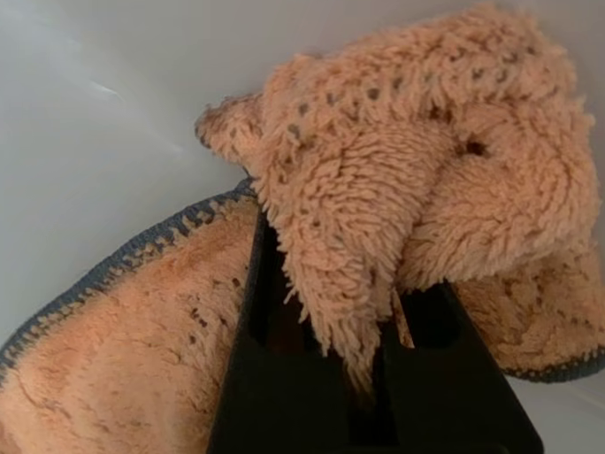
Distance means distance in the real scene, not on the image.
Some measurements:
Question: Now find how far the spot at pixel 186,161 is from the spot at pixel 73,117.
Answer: My estimate is 0.037 m.

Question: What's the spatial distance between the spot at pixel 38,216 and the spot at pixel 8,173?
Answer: Straight line: 0.016 m.

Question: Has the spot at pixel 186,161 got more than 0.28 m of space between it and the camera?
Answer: no

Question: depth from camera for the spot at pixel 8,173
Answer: Around 0.175 m.

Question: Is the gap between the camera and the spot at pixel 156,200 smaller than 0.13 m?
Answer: no

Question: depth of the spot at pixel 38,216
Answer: 0.179 m, roughly.

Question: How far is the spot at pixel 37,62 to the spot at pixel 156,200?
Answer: Close to 0.054 m.

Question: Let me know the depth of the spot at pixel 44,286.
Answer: Close to 0.180 m.

